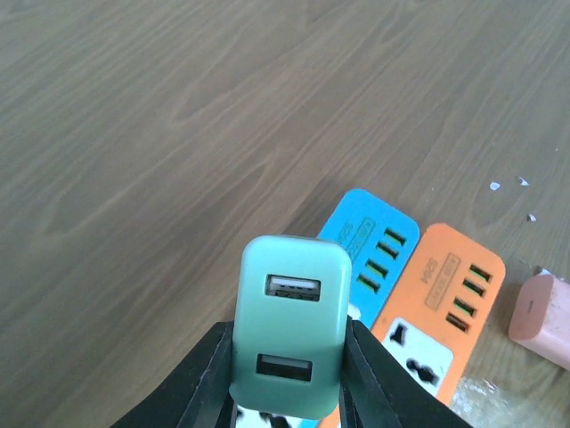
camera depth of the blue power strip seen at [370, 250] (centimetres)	19
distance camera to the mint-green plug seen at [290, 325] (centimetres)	8
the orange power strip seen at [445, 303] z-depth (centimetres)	18
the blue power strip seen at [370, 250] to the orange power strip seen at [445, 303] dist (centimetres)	5
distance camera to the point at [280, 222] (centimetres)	23
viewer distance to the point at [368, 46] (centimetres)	28
